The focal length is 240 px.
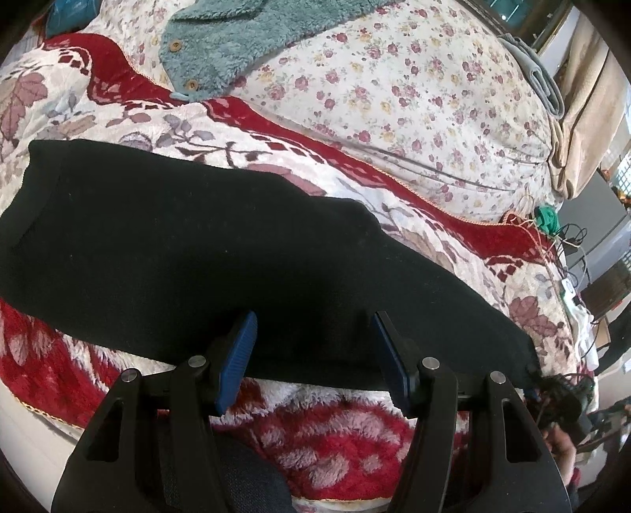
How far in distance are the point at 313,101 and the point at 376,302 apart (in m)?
0.395

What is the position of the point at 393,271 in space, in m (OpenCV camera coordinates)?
(0.060, 0.010, 0.173)

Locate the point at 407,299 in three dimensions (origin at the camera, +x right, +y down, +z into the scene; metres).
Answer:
(0.069, 0.031, 0.165)

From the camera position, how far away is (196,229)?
12.5 cm

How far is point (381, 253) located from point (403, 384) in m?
0.118

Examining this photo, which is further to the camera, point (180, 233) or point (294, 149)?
point (294, 149)

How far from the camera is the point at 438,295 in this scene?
0.592ft

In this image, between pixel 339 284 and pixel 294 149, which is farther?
pixel 294 149

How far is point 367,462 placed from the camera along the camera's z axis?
123 mm

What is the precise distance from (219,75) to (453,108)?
513 millimetres

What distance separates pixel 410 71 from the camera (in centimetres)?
37.6

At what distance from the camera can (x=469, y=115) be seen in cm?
43.1

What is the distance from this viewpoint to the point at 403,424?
0.144m

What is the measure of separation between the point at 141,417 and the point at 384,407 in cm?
15.7

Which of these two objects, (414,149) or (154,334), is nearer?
(154,334)

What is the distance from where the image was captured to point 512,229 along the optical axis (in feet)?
1.532

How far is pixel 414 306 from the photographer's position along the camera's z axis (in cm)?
16.5

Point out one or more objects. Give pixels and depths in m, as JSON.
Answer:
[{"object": "red-and-white leaf-patterned blanket", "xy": [338, 438], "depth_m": 0.125}, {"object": "rose-print quilt", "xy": [394, 98], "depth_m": 0.396}]
